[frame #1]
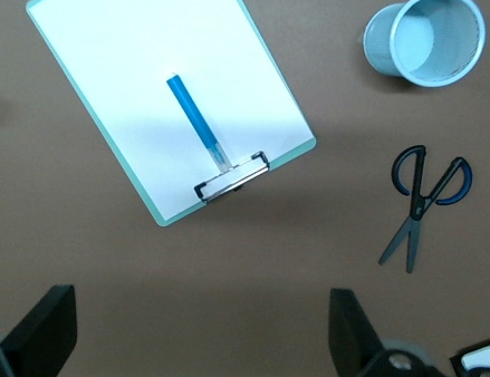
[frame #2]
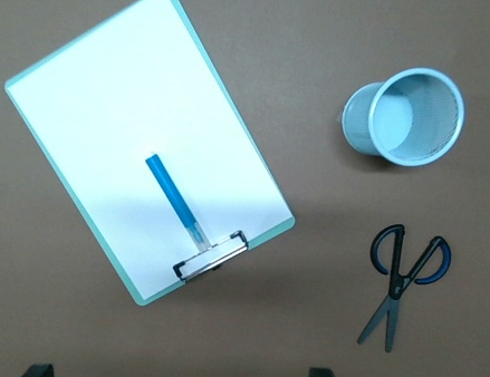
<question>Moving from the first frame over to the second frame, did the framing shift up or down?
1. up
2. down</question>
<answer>1</answer>
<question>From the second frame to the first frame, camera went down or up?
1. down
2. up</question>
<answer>1</answer>
